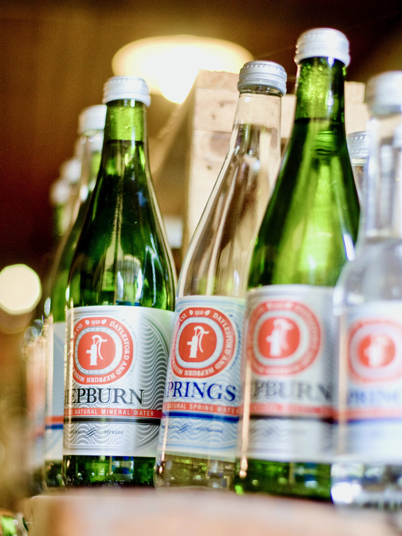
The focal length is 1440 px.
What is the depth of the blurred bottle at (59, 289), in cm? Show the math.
Edge pixels: (92, 106), (47, 485)
Actual size ≈ 30.1 cm
Size in the image = √((92 - 47)² + (485 - 106)²) = 382 px
Distance from the camera = focal length × actual size / size in the image = 1440 × 30.1 / 382 = 113.5 cm
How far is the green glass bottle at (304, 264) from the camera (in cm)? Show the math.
Edge pixels: (327, 29), (277, 495)
Actual size ≈ 24.0 cm
Size in the image = √((327 - 277)² + (495 - 29)²) = 469 px
Distance from the camera = focal length × actual size / size in the image = 1440 × 24.0 / 469 = 73.7 cm
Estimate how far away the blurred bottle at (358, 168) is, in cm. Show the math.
Edge pixels: (361, 131), (361, 206)
Actual size ≈ 4.7 cm
Size in the image = 206 - 131 = 75 px
Distance from the camera = focal length × actual size / size in the image = 1440 × 4.7 / 75 = 90.2 cm
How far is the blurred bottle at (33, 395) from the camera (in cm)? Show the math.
Edge pixels: (35, 319), (34, 493)
Actual size ≈ 16.7 cm
Size in the image = √((35 - 34)² + (493 - 319)²) = 174 px
Distance from the camera = focal length × actual size / size in the image = 1440 × 16.7 / 174 = 138.2 cm
